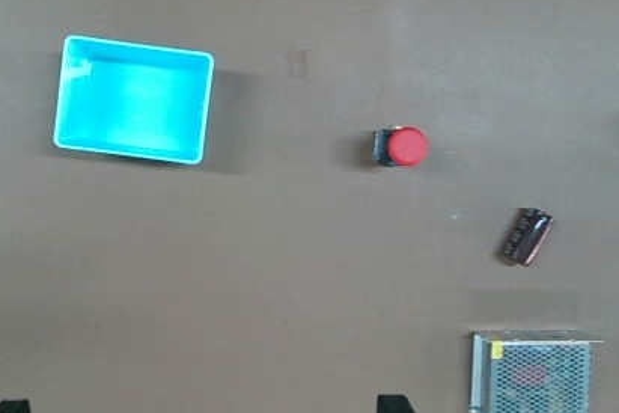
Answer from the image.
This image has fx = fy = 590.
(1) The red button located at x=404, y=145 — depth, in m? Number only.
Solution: 0.568
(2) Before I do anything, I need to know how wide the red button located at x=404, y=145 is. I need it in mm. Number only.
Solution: 38
